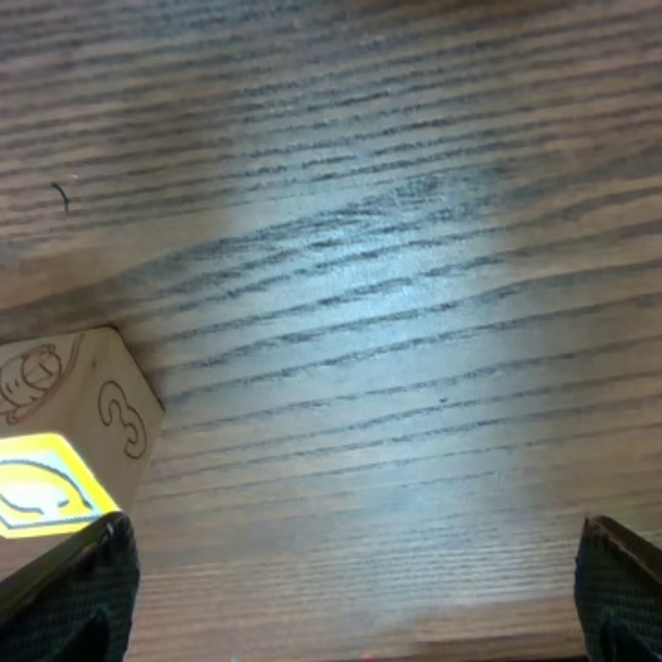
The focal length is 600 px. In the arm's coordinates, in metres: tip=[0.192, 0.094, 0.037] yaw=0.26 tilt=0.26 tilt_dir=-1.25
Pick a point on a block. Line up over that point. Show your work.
Block: at (41, 442)
Spot straight below the gripper: (351, 348)
Offset right in the image: about -0.056 m
Offset up in the image: about 0.003 m
Image right, in the arm's axes = (cos(yaw), sin(yaw)) = (cos(0.26), sin(0.26)) = (0.966, 0.257)
Image up, in the arm's axes = (-sin(yaw), cos(yaw)) = (-0.257, 0.966)
Move = offset right * image right + offset up * image up = -0.056 * (0.966, 0.257) + 0.003 * (-0.257, 0.966) = (-0.055, -0.011) m
New position = tip + move = (0.192, 0.094) + (-0.055, -0.011) = (0.137, 0.083) m
Length of the move = sqrt((-0.055)^2 + (-0.011)^2) = 0.056 m
Lined up before the move (within 0.02 m)? 0.056 >= 0.02, so no
